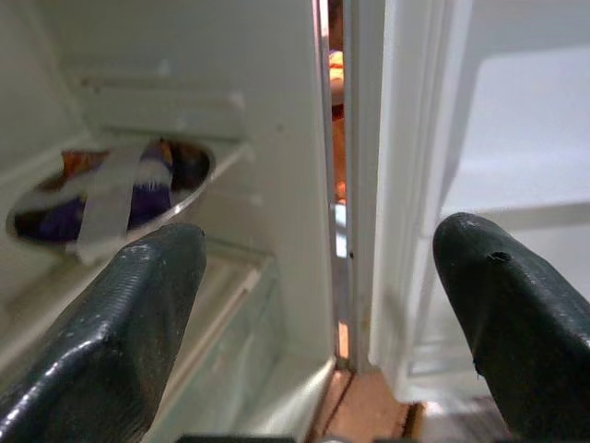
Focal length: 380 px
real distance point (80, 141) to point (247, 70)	29.7 centimeters.
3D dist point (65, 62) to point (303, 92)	32.2 centimeters.
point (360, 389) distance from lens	68.6 centimeters.
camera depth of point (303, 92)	37.2 centimeters.
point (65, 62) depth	46.3 centimeters.
